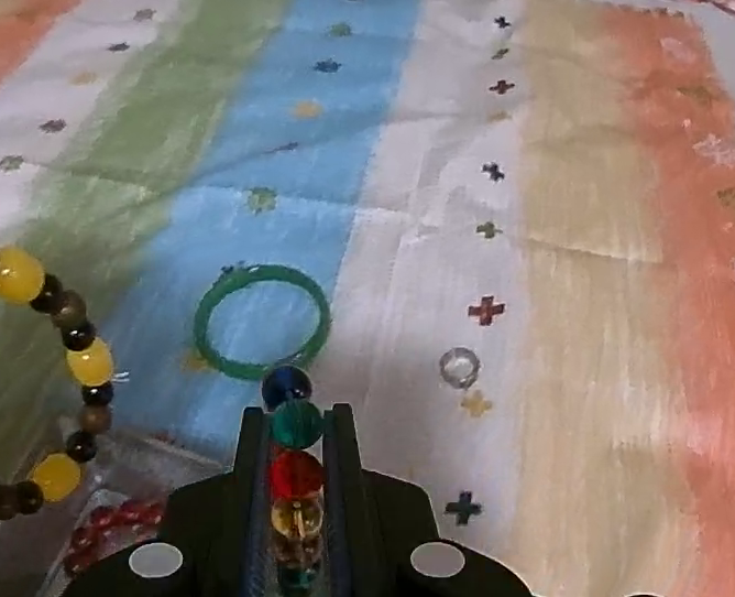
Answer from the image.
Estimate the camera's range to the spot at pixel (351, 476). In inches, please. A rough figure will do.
4 in
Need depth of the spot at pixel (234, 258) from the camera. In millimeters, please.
387 mm
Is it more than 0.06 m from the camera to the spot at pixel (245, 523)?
Yes
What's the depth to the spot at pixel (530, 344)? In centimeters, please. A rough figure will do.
35 cm
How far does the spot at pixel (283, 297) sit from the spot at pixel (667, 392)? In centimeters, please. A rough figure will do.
22 cm
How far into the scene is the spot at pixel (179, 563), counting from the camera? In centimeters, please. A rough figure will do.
8 cm
